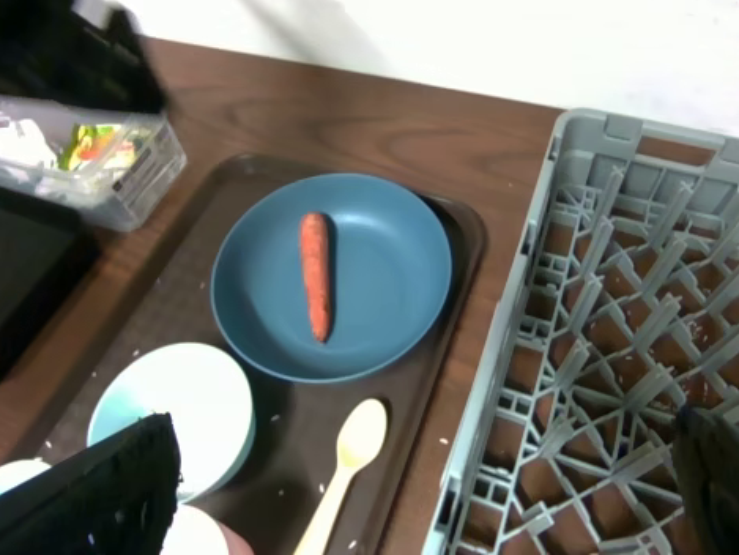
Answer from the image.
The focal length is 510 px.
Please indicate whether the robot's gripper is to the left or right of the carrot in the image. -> right
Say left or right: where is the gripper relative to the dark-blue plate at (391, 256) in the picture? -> right
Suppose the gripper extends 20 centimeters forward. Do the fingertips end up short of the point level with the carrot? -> Yes.
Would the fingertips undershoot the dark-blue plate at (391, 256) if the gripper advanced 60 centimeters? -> No.
